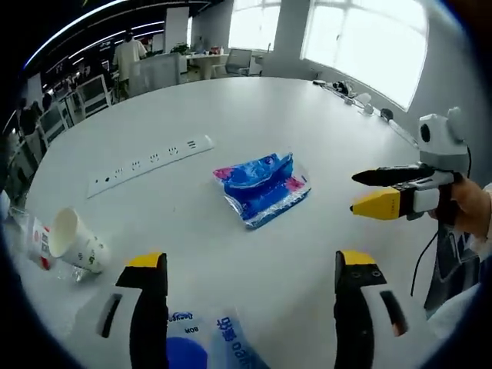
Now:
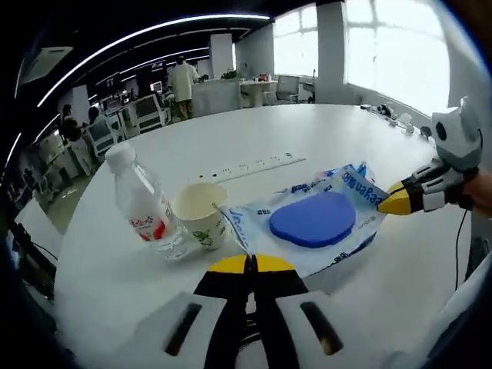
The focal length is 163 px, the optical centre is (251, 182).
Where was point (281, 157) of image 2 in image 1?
[181, 147]
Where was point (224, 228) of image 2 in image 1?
[92, 257]
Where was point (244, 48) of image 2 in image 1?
[201, 21]
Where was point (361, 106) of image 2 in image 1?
[314, 81]
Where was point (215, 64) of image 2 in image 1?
[168, 39]
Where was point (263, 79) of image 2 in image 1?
[214, 52]
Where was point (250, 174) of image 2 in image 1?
[139, 174]
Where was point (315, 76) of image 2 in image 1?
[270, 50]
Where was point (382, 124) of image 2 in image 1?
[336, 102]
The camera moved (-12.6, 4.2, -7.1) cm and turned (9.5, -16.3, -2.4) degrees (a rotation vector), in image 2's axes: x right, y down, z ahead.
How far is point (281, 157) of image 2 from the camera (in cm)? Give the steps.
Match in image 1: (181, 147)
Lens distortion: too large to triangulate
Estimated depth ≈ 41.2 cm
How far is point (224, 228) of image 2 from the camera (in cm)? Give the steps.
Match in image 1: (92, 257)
Lens distortion: too large to triangulate
Estimated depth ≈ 21.2 cm
